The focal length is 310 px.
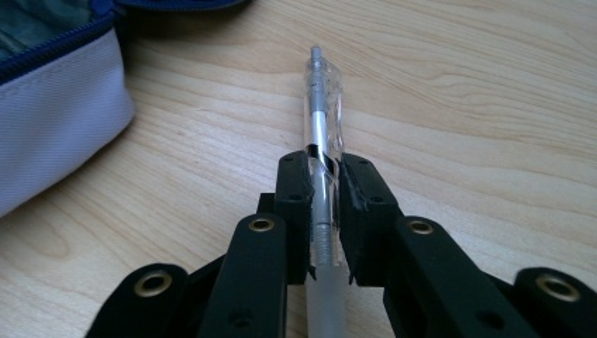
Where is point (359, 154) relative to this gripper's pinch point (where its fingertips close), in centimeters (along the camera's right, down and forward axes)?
(1.8, -1.3, 2.3)

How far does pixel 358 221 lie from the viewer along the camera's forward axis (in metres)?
0.075

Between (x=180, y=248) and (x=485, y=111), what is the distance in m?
0.152

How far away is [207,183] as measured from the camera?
0.410 ft

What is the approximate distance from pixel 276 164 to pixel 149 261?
0.199 feet

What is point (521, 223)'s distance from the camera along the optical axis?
0.124m

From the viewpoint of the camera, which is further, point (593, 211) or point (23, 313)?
point (593, 211)

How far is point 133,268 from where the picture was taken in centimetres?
10.9

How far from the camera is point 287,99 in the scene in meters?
0.148

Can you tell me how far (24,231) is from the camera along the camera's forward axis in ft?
0.369

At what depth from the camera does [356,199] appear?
0.078 m

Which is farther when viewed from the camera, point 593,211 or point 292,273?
point 593,211

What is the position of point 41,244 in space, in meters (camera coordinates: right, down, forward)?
(-0.094, 0.028, 0.111)

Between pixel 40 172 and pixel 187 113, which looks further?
pixel 187 113

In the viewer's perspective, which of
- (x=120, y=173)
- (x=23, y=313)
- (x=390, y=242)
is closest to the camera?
(x=390, y=242)

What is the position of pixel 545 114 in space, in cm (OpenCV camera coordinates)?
(12.4, -2.7, 15.2)

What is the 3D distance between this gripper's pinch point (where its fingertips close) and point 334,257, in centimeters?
3.2

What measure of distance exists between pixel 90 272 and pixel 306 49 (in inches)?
5.47

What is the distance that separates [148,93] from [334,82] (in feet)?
0.289

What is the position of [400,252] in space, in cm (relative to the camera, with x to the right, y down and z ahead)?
(2.2, 1.8, 6.6)

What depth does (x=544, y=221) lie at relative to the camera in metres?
0.125

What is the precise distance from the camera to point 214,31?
0.167 meters

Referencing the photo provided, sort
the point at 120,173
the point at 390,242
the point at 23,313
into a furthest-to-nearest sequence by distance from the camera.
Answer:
the point at 120,173 → the point at 23,313 → the point at 390,242

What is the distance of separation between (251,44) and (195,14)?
4.0 centimetres

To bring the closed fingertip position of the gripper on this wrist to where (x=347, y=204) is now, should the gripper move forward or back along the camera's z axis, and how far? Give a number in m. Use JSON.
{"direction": "back", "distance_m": 0.028}

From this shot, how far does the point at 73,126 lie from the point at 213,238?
0.064 metres

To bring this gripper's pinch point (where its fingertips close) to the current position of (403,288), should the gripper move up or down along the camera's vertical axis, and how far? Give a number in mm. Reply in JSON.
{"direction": "down", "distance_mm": 20}
